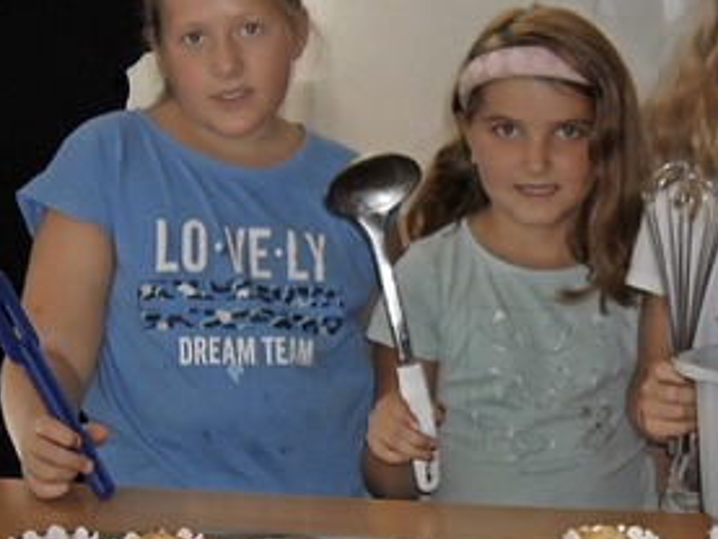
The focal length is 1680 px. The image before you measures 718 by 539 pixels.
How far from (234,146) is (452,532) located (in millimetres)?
521

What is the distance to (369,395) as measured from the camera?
59.4 inches

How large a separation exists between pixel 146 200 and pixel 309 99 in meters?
1.42

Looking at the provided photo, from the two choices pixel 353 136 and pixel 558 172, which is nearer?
pixel 558 172

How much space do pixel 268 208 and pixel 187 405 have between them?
19cm

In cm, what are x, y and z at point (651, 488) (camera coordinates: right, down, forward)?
(28, 21, 159)

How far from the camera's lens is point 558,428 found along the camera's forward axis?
60.6 inches

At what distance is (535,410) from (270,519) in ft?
1.43

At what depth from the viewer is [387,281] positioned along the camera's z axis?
1323mm

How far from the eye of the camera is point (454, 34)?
9.28ft

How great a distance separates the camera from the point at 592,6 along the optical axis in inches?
109

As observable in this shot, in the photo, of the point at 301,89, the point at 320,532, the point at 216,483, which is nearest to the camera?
the point at 320,532

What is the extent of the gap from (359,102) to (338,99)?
0.12 feet

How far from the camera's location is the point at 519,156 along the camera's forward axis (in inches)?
63.3

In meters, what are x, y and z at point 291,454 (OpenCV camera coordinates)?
(-0.06, 0.16, 1.44)

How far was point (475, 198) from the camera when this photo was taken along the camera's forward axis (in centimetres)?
173

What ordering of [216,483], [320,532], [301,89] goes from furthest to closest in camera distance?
[301,89], [216,483], [320,532]

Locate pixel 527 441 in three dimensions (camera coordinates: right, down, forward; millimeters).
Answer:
(154, 157, 1536)

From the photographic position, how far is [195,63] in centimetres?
148

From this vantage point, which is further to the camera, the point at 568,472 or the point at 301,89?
the point at 301,89

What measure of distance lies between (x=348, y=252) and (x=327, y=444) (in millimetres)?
172

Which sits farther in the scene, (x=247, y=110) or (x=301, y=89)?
(x=301, y=89)

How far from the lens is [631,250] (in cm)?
160
